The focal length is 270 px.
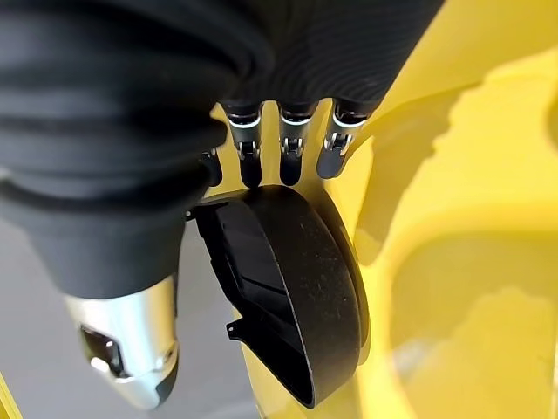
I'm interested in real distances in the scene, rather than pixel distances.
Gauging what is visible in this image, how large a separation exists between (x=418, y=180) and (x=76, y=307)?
136 millimetres

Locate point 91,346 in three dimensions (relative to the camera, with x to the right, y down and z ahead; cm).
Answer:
(-4.6, 3.2, 7.3)

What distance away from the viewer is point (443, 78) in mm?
106

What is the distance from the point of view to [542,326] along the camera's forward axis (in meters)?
0.103

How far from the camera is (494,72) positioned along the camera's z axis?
9.2 cm

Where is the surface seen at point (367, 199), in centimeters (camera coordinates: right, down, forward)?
(5.7, -1.3, 15.5)

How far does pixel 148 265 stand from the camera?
63 millimetres

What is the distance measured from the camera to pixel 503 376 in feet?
0.398

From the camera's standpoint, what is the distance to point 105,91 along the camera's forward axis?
4.0 centimetres

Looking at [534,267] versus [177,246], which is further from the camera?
[534,267]

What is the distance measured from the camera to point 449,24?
98mm

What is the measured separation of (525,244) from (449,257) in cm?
2.9

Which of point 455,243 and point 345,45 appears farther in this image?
point 455,243

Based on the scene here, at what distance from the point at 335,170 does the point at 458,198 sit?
56 mm

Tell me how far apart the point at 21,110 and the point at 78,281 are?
3.6 cm

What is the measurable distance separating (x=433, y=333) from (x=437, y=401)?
46 mm

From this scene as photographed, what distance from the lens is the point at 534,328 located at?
106mm

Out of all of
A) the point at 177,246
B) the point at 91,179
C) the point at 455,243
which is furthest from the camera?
the point at 455,243

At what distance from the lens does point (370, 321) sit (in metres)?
0.185

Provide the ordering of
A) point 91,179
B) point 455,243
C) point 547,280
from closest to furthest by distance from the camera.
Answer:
1. point 91,179
2. point 547,280
3. point 455,243

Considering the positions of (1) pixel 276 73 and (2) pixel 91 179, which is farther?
(1) pixel 276 73

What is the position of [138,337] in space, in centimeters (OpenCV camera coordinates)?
(-3.4, 3.0, 7.3)

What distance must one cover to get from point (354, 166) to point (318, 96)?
8.2 centimetres
